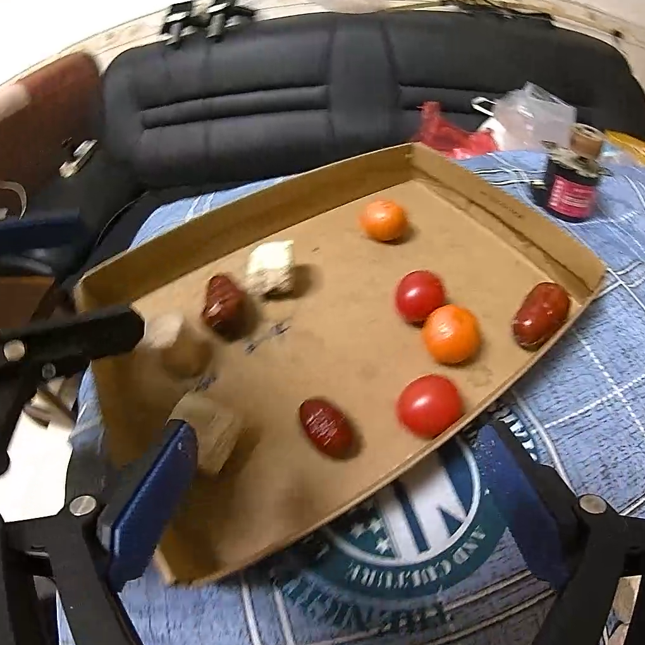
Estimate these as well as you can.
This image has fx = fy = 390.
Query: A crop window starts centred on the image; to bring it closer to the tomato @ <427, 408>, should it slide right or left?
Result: right
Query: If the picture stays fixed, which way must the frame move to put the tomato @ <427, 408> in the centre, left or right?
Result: right
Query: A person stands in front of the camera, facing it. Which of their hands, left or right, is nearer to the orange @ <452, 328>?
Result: left
